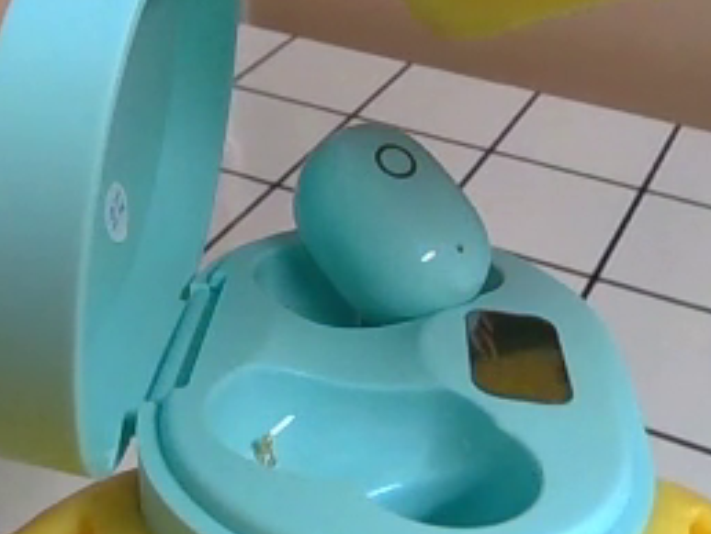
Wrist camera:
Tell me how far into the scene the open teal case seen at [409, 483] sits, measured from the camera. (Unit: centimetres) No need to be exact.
Around 9 cm.
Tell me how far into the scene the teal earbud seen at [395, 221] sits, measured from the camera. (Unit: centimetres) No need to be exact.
Around 10 cm.
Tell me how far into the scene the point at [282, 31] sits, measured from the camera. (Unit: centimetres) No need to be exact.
Around 91 cm.
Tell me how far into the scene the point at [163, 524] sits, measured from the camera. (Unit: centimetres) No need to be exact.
Around 8 cm.
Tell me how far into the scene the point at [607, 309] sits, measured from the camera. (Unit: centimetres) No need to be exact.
Around 57 cm.
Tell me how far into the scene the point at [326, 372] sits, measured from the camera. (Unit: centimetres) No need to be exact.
Around 9 cm.
